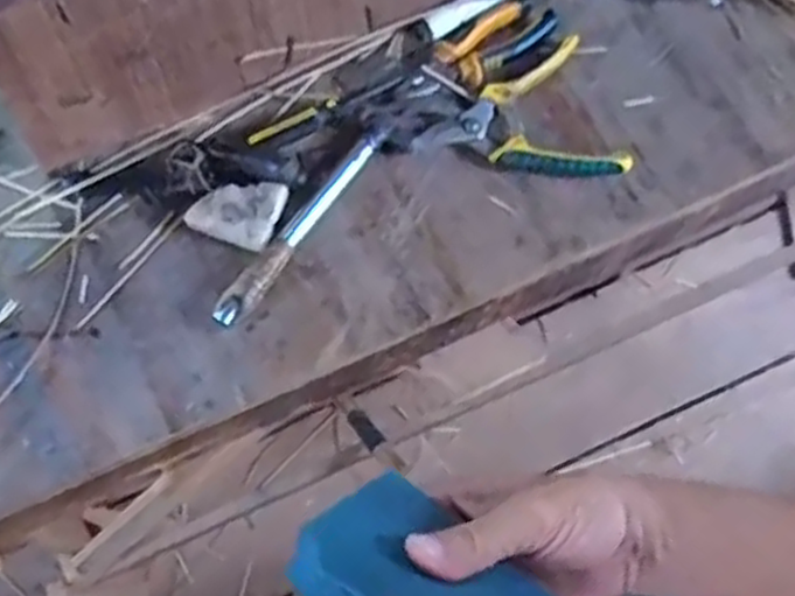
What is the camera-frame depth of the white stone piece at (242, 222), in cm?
69.1
